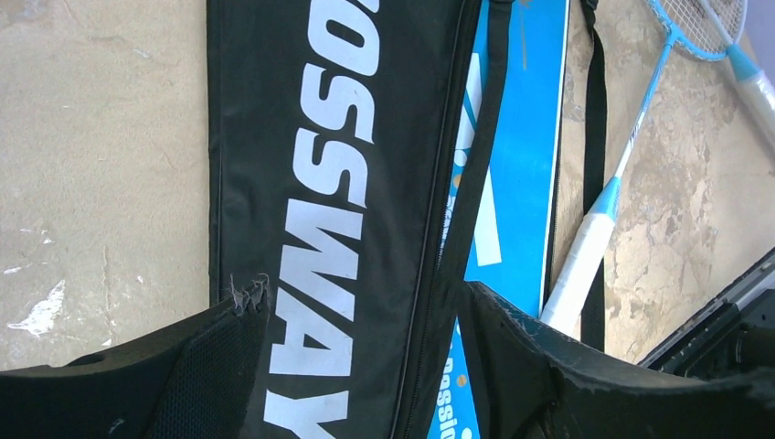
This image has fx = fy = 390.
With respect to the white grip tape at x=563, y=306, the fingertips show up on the left side of the frame.
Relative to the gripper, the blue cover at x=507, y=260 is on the right.
